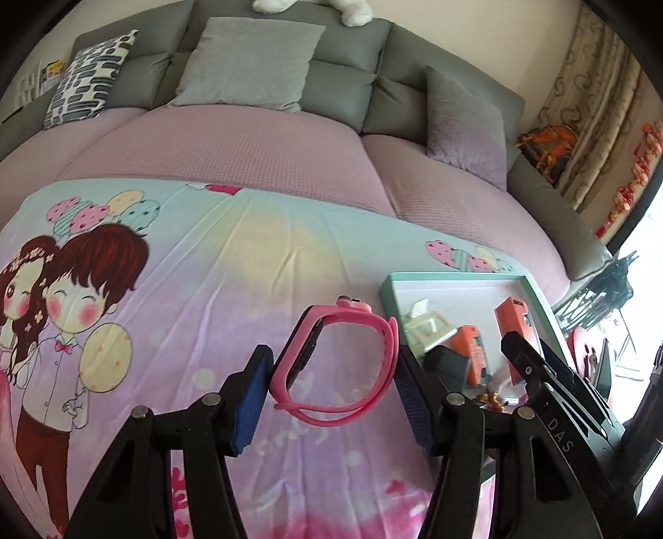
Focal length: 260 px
The 3D distance between the spot at 497,112 and the spot at 130,326 comes to 49.7 in.
The distance from the camera to the spot at 537,310 is 12.6 in.
Relative to the camera, the spot at 385,309 sits at a depth of 10.5 in.
Relative to the camera, the spot at 130,326 sits at a depth of 6.8 in.
The spot at 245,423 lies at roughly 2.8 in from the camera.
